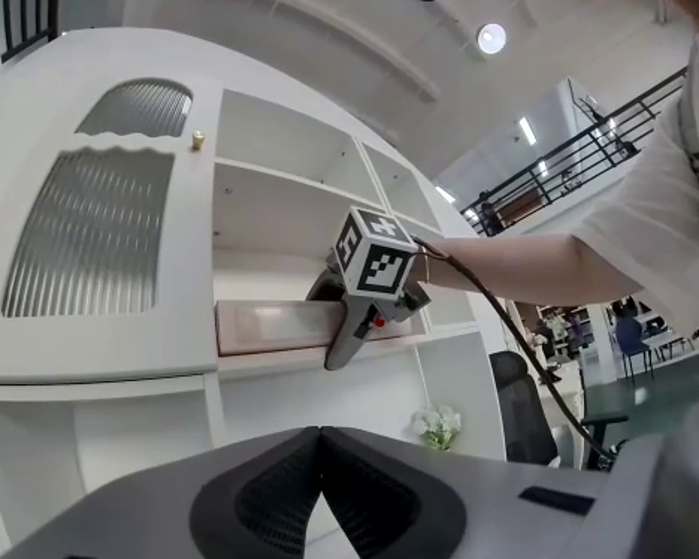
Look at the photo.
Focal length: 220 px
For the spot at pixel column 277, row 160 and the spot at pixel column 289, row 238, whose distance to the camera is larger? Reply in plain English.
The spot at pixel column 277, row 160.
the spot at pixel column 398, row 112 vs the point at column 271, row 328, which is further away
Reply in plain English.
The spot at pixel column 398, row 112 lies farther out.
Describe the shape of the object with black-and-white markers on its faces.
It is shaped like a cube.
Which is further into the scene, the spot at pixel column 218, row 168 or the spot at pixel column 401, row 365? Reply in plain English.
The spot at pixel column 401, row 365.
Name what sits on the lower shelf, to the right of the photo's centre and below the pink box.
White flowers
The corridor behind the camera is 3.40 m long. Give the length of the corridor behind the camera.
The corridor behind the camera is 3.40 m long.
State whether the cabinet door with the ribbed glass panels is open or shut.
Shut
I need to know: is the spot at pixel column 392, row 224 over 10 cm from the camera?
Yes.
